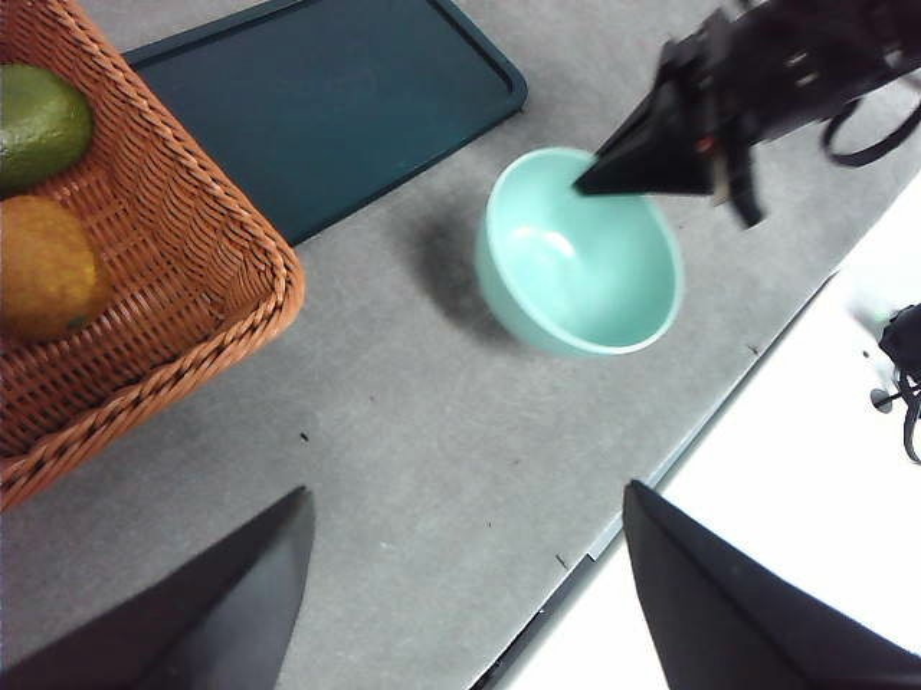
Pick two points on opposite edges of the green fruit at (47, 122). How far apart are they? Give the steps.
Real size ≈ 5.5 cm
Opposite edges: (47, 69), (47, 180)
Size in pixels = 180 − 69 = 111 px
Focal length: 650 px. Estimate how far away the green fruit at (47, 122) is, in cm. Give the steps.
Depth = focal length × real size ÷ size in pixels = 650 × 5.5 ÷ 111 = 32.2 cm
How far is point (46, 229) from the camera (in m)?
0.30
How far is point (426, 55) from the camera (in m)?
0.49
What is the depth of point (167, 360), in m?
0.34
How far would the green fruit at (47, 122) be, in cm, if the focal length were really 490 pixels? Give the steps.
Depth = focal length × real size ÷ size in pixels = 490 × 5.5 ÷ 111 = 24.3 cm
